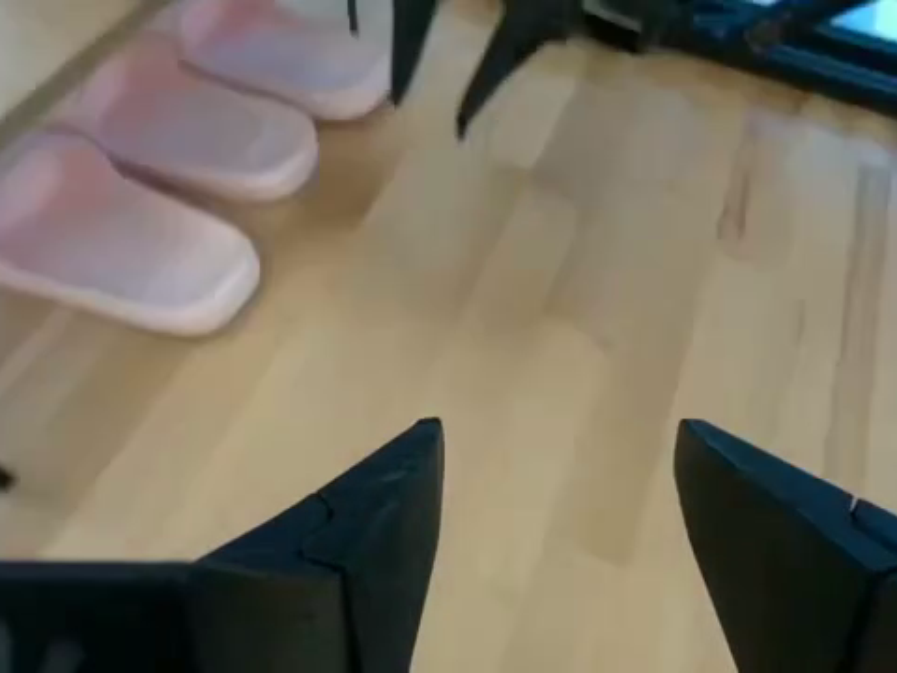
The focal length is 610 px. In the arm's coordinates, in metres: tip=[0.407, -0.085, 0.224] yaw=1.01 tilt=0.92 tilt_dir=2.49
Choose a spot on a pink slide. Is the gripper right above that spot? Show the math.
Pink slide: pixel (55, 232)
Where the gripper would land: (460, 618)
Error right in the picture ≈ -0.269 m
Error up in the picture ≈ 0.225 m
Picture right, in the arm's axes = (cos(yaw), sin(yaw)) = (cos(1.01), sin(1.01)) = (0.532, 0.847)
Picture up, in the arm's axes = (-sin(yaw), cos(yaw)) = (-0.847, 0.532)
Move = error right × picture right + error up × picture up = -0.269 × (0.532, 0.847) + 0.225 × (-0.847, 0.532) = (-0.334, -0.108) m
Target = tip + move = (0.407, -0.085) + (-0.334, -0.108) = (0.073, -0.193) m
Length of the move = √((-0.334)² + (-0.108)²) = 0.351 m
Lined up (within 0.02 m)? 0.351 ≥ 0.02, so no
